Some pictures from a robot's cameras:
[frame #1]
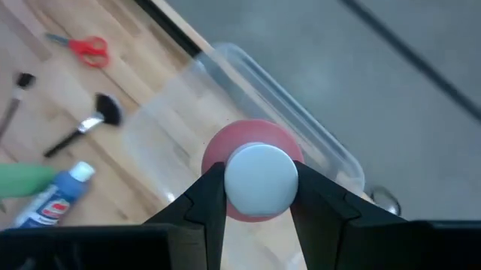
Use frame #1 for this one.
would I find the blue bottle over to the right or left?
left
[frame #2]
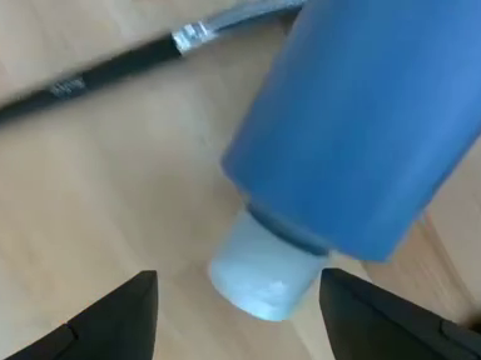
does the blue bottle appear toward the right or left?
right
